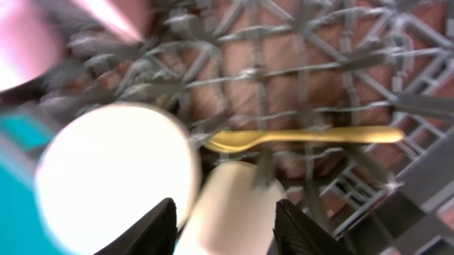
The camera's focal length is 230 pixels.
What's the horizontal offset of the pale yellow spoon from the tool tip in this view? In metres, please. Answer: right by 0.004
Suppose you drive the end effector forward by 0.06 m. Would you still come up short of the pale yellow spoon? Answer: yes
